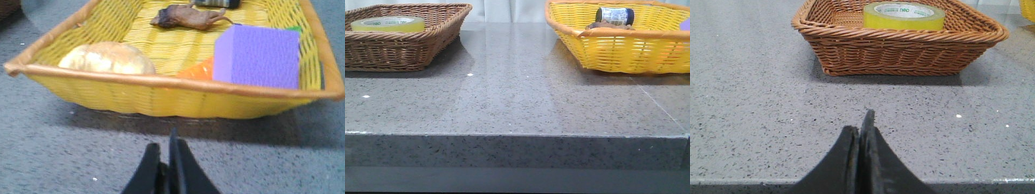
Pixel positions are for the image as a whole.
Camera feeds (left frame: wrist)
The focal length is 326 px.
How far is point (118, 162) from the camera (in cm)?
28.9
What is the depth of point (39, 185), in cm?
27.2
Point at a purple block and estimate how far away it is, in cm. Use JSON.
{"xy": [257, 55], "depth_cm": 28.4}
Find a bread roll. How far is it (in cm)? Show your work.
Location: (107, 58)
Opposite edges: (64, 55), (149, 59)
Size in pixels = sqrt((149 - 64)^2 + (59 - 55)^2) = 85 px
True size ≈ 8.6 cm
Depth = focal length * true size / size in pixels = 326 * 8.6 / 85 = 33.0 cm
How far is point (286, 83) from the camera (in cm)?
28.0
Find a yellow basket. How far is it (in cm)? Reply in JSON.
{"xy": [170, 95], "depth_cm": 28.0}
